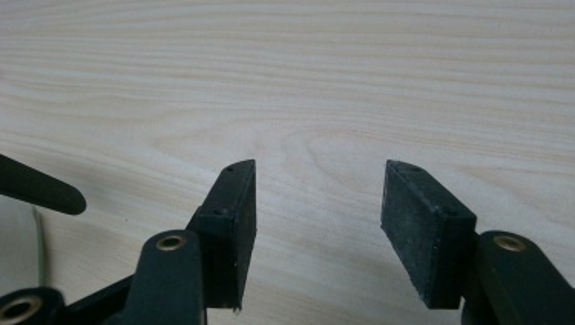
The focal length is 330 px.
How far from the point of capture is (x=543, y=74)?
15.7cm

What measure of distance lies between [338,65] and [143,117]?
11.9 centimetres

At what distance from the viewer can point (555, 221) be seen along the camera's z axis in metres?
0.123

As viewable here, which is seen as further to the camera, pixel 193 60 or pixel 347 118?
pixel 193 60

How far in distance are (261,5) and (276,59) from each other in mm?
59

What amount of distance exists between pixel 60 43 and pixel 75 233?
181 mm

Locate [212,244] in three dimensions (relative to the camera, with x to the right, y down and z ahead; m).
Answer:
(-0.016, 0.018, 0.073)

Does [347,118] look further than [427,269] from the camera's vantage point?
Yes

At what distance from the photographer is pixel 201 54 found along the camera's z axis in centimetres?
22.1

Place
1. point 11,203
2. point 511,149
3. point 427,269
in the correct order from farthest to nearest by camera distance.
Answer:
point 11,203 > point 511,149 > point 427,269

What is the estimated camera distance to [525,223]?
0.125 m

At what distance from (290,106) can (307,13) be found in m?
0.080

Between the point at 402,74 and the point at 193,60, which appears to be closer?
the point at 402,74

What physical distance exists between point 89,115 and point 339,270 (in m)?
0.182

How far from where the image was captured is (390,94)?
0.559ft

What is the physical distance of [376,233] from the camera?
135mm

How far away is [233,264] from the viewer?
2.92 inches

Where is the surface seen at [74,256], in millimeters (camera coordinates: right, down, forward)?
(-103, 45, 161)

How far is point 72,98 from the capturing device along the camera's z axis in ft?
0.741

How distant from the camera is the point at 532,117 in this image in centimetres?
14.7

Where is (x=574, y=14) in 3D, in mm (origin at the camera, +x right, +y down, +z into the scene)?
(150, -78, 172)

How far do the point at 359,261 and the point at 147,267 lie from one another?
0.090 meters

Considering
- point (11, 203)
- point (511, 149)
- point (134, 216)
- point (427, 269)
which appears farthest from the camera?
point (11, 203)
